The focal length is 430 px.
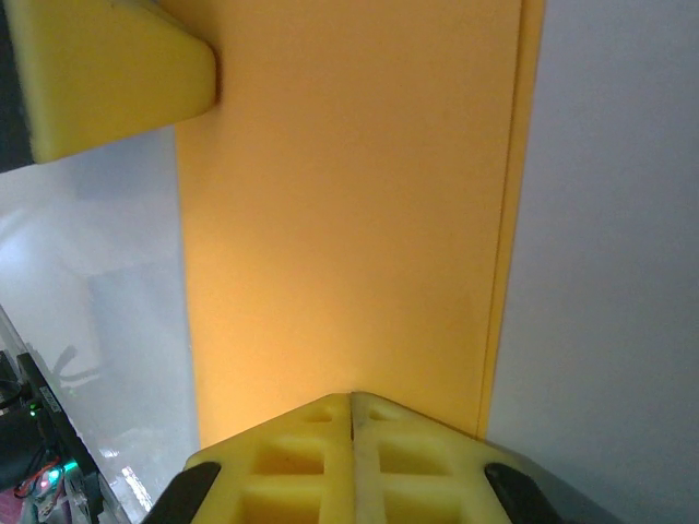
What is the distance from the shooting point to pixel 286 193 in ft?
0.31

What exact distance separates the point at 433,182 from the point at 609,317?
0.03 m

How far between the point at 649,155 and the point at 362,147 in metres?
0.04

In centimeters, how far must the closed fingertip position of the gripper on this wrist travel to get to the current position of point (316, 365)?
1.5

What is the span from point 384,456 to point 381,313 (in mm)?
25

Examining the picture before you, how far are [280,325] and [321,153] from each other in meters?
0.05

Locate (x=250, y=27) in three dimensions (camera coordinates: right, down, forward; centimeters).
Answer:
(-2.0, -4.9, 8.9)

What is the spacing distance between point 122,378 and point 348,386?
6.84 inches

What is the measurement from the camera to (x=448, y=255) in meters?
0.07

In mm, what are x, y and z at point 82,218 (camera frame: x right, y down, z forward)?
(-127, -21, 203)

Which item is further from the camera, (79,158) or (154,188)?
(79,158)

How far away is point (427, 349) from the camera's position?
3.03 inches

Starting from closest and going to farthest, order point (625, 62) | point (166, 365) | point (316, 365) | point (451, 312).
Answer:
point (625, 62)
point (451, 312)
point (316, 365)
point (166, 365)

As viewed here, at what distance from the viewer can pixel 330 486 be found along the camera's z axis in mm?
58

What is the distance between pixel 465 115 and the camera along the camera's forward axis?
0.06m

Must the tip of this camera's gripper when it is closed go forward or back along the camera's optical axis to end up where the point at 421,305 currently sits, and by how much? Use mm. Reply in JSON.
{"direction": "back", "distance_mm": 18}

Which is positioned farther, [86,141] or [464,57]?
[86,141]

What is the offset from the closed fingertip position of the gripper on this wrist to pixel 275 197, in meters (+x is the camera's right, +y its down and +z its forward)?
(-0.018, -0.048, 0.003)

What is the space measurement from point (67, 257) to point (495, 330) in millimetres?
254

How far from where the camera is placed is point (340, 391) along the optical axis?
0.319 ft

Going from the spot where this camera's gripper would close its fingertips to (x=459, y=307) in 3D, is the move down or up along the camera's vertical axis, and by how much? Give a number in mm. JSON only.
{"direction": "up", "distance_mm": 26}

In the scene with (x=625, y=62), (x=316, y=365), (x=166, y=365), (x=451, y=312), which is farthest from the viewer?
(x=166, y=365)

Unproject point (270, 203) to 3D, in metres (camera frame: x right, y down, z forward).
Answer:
(-0.018, -0.013, 0.099)

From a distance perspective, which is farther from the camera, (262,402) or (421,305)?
(262,402)

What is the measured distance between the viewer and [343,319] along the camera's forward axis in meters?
0.09

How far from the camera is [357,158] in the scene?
0.08m

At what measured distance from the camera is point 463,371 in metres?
0.07
